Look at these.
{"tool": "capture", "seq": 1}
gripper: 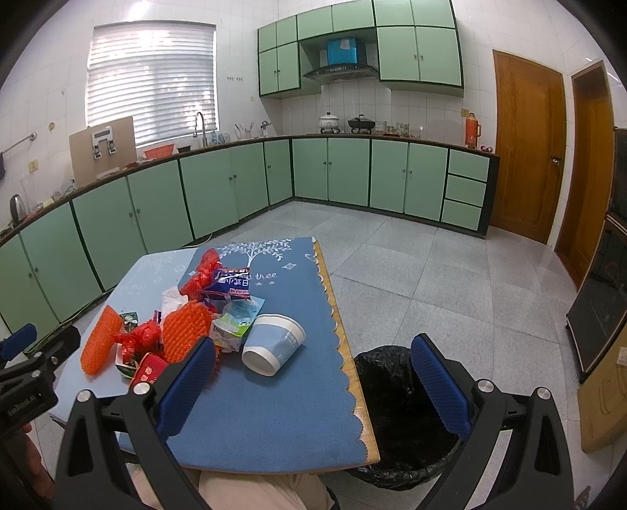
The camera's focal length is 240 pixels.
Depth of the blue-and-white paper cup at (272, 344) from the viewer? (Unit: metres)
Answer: 0.29
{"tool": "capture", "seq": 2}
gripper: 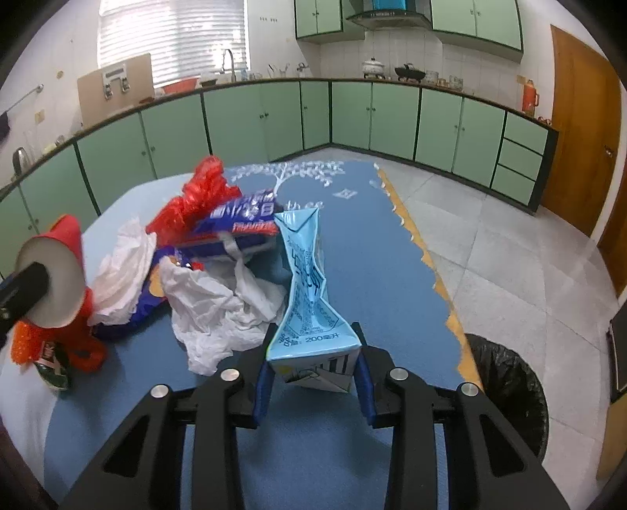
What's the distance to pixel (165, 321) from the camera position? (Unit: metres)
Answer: 0.16
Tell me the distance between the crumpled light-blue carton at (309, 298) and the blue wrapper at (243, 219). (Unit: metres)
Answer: 0.08
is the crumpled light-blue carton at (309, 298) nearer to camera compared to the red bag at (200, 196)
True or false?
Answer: True.
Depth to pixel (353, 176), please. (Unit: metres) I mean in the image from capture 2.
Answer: 0.35
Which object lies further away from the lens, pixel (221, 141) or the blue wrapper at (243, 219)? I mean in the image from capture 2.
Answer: pixel (221, 141)
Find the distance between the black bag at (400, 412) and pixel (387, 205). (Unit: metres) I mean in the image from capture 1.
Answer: 2.00
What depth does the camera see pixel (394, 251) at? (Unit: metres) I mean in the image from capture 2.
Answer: 0.22
